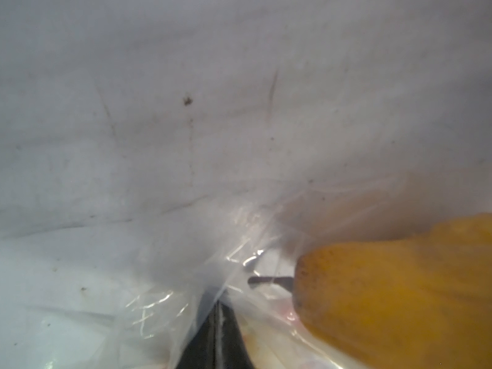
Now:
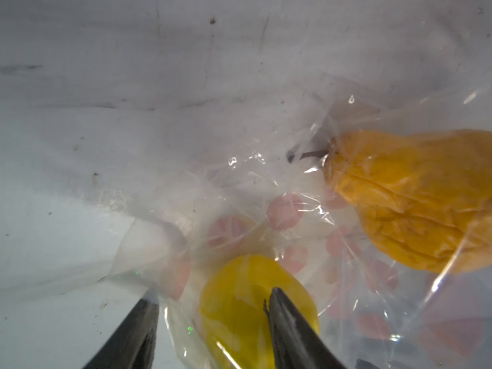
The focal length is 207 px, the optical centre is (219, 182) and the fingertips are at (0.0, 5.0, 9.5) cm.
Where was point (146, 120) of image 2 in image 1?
[125, 232]
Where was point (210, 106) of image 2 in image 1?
[203, 203]
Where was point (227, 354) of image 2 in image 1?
out of view
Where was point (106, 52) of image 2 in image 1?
[55, 170]
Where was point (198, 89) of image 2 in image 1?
[183, 188]
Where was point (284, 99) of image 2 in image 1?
[314, 177]
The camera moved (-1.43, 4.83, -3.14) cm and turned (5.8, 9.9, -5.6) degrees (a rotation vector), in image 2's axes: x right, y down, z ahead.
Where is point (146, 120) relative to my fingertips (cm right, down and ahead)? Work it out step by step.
Same point in image 1: (125, 232)
Lens distortion: small
Without the rotation = (125, 232) rotated by (-5.8, -9.9, 5.6) degrees = (67, 249)
Disparity in y = 249 - 120 = 129 px
Pixels from centre = 249 - 182 = 67 px
Depth = (focal length * move down - pixels from centre * move ahead) / disparity = (207 * 4.83 - 67 * (-3.14)) / 129 = (999.81 - (-210.38)) / 129 = 1210.19 / 129 = 9.4 cm
Right of the camera ≈ -3.3 cm
Down from the camera ≈ -2.6 cm
Offset = (right, down, depth) - fingertips = (-3.3, -2.6, 9.4) - (0.0, 5.0, 9.5) = (-3.3, -7.6, -0.1) cm
Between the fingers? no
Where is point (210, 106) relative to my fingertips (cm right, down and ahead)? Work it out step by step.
Same point in image 1: (203, 203)
Lens distortion: small
Without the rotation = (203, 203) rotated by (-5.8, -9.9, 5.6) degrees = (162, 222)
Disparity in y = 222 - 106 = 116 px
Pixels from centre = 222 - 182 = 40 px
Depth = (focal length * move down - pixels from centre * move ahead) / disparity = (207 * 4.83 - 40 * (-3.14)) / 116 = (999.81 - (-125.6)) / 116 = 1125.41 / 116 = 9.7 cm
Right of the camera ≈ -0.4 cm
Down from the camera ≈ -3.4 cm
Offset = (right, down, depth) - fingertips = (-0.4, -3.4, 9.7) - (0.0, 5.0, 9.5) = (-0.4, -8.4, 0.2) cm
Between the fingers? no
